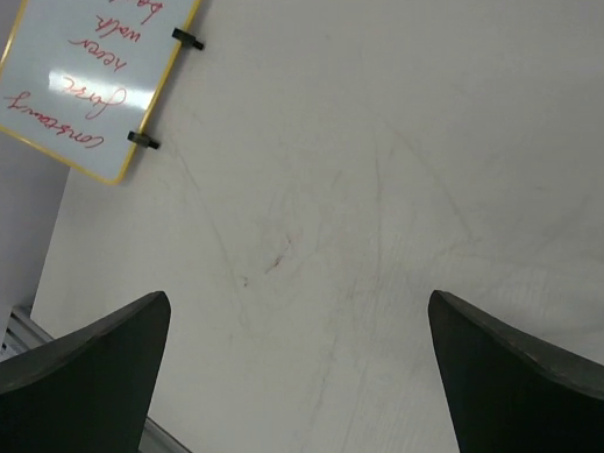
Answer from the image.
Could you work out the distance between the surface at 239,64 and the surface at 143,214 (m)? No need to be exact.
0.24 m

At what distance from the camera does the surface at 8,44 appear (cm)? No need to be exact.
62 cm

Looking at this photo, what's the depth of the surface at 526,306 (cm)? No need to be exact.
33 cm

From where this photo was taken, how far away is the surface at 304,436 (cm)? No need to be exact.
42 cm

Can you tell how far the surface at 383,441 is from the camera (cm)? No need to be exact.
38 cm

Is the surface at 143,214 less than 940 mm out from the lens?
Yes

